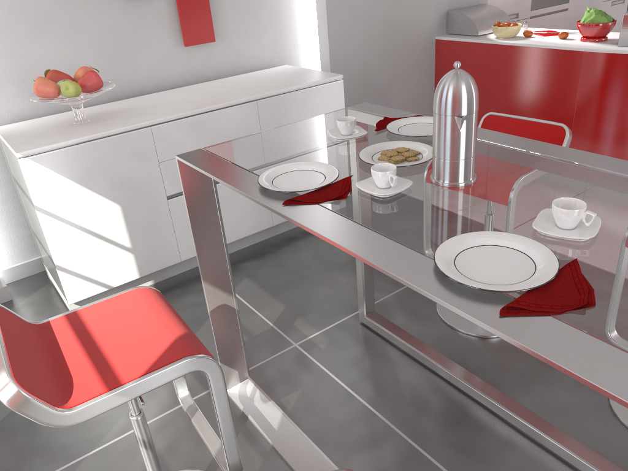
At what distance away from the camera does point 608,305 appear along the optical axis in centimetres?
86

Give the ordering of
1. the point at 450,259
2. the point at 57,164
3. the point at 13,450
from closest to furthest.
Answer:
the point at 450,259 < the point at 13,450 < the point at 57,164

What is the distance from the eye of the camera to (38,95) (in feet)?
8.42

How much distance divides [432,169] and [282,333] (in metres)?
1.31

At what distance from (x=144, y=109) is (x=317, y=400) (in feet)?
5.74

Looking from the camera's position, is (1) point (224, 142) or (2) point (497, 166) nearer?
(2) point (497, 166)

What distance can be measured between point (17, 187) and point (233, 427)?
2086 mm

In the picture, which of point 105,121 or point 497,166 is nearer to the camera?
point 497,166

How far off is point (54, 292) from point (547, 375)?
8.22ft

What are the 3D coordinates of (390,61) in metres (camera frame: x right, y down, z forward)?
(0.57, -1.29, 4.03)

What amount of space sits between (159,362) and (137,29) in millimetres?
2459

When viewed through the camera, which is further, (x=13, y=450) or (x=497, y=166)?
(x=13, y=450)

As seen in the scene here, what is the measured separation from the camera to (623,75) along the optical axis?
3.22 meters

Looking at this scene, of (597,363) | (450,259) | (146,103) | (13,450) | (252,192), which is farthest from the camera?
(146,103)

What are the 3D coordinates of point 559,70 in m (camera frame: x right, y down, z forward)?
(1.58, -1.06, 3.50)

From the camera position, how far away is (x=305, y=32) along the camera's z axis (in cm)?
376

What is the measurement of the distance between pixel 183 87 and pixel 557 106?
2.42 meters

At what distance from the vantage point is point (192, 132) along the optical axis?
109 inches

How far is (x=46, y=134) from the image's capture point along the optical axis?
257 cm

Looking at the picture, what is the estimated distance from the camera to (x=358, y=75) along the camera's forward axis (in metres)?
3.89

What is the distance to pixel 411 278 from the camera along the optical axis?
978mm

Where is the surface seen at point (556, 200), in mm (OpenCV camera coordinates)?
(487, -70, 1091)

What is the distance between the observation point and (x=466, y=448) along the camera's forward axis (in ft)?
6.07
